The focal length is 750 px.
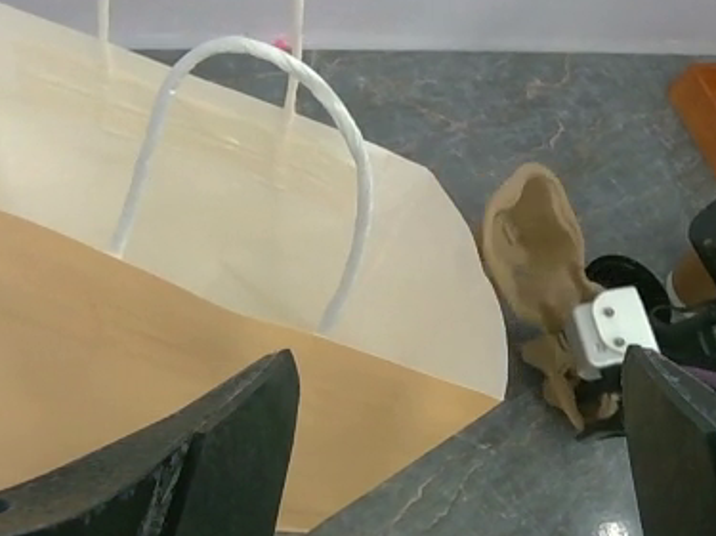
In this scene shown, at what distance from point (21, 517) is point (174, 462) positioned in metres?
0.021

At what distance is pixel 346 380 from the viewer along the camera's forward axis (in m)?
0.291

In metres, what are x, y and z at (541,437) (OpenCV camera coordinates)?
(0.146, 0.135, 0.581)

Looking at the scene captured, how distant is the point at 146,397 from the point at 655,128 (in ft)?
2.242

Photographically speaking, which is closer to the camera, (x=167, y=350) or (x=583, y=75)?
(x=167, y=350)

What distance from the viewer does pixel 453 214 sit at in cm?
32.1

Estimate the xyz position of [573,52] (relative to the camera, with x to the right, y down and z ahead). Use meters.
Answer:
(0.250, -0.251, 0.843)

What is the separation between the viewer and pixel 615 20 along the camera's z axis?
32.74 inches

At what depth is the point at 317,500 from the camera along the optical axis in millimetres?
426

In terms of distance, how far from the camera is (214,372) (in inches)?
11.86

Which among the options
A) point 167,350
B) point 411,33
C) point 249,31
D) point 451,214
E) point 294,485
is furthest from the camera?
point 411,33

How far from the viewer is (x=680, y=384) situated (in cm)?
11.6

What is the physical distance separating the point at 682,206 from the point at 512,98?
8.51 inches

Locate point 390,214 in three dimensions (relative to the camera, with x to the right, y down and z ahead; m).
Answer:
(0.014, -0.022, 0.311)

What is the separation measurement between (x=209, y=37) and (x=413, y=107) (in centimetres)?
19.5

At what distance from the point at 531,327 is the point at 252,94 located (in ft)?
1.041

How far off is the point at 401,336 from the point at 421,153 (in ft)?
1.435

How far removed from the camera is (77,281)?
0.276 meters

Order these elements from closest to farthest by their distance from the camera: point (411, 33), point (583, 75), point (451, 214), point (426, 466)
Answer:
1. point (451, 214)
2. point (426, 466)
3. point (411, 33)
4. point (583, 75)

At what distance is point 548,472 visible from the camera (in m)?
0.568

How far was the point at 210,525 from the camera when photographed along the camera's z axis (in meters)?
0.105

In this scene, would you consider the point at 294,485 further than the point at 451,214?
Yes

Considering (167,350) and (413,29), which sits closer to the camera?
(167,350)
